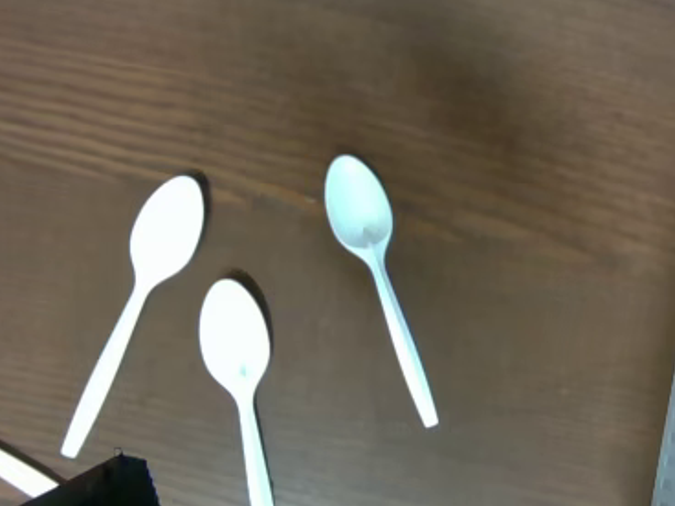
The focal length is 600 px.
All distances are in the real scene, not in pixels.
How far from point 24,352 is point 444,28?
0.33 m

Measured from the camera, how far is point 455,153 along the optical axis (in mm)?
381

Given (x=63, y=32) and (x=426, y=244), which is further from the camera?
(x=63, y=32)

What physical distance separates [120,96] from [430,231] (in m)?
0.21

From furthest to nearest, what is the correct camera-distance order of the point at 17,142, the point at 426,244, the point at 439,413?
1. the point at 17,142
2. the point at 426,244
3. the point at 439,413

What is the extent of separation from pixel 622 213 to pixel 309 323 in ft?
0.70

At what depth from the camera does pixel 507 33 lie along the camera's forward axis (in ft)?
1.31

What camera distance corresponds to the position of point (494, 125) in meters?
0.38

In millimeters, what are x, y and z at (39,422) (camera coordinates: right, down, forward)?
(-164, 95, 355)

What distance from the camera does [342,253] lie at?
14.53 inches

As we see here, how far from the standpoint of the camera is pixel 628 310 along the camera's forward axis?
0.35 metres

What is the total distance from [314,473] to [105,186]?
0.21 m

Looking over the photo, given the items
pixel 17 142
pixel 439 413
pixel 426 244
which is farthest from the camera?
pixel 17 142

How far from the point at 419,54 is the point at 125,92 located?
0.19 m

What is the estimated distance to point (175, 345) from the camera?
0.36m

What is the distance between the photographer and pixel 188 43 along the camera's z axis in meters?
0.41

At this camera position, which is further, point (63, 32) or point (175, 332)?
point (63, 32)

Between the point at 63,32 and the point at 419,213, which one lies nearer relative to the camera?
the point at 419,213

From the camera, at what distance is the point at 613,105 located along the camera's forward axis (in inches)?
15.14

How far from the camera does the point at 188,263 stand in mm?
372

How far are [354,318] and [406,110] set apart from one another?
0.455 feet

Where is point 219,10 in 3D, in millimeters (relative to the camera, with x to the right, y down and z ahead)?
(-74, -158, 409)

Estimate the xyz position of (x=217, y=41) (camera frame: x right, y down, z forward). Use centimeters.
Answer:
(-7.5, -13.6, 40.4)
